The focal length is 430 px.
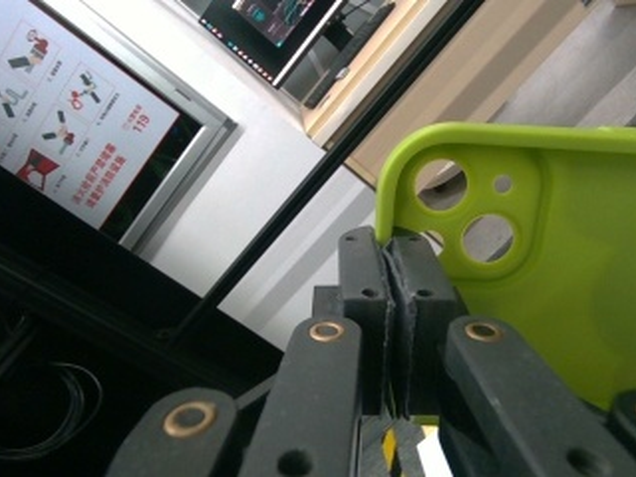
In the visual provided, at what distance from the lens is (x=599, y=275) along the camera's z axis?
0.339 ft

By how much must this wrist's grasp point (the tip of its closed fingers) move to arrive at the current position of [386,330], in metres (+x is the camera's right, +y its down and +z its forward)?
(-0.002, 0.010, -0.033)

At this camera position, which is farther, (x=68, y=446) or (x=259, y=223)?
(x=259, y=223)

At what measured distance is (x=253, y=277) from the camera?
150.5cm

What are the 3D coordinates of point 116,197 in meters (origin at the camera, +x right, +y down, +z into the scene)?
(-0.606, -0.123, 1.321)

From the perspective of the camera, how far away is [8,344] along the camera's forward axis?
1034mm

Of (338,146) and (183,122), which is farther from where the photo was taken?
(183,122)

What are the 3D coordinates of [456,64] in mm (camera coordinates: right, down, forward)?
(416, -524, 1276)

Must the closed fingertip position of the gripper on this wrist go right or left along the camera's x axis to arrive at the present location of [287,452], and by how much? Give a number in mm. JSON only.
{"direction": "left", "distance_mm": 18}

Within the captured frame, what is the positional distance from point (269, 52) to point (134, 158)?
664 millimetres

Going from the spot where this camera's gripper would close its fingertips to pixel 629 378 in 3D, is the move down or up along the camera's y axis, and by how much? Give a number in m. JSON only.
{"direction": "down", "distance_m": 0.032}

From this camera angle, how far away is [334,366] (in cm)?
6.4

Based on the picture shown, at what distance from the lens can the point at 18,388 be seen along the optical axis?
42.64 inches

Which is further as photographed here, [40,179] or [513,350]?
[40,179]

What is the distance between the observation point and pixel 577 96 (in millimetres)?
1597

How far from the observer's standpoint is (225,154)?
1306mm

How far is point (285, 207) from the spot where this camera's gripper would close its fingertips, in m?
0.984

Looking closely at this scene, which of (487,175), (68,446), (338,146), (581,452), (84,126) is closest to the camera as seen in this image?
(581,452)

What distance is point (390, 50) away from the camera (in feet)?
3.906

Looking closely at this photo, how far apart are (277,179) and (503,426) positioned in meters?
1.319

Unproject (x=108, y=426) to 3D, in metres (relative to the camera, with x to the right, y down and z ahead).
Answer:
(-0.550, 0.494, 1.151)

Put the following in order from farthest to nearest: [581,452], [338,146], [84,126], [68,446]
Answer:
[84,126]
[68,446]
[338,146]
[581,452]

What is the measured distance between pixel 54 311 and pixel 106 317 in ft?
0.387

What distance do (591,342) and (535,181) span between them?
0.051 m

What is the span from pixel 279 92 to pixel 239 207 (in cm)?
54.3

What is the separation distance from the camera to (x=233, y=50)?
1.598 metres

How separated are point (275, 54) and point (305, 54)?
0.111 meters
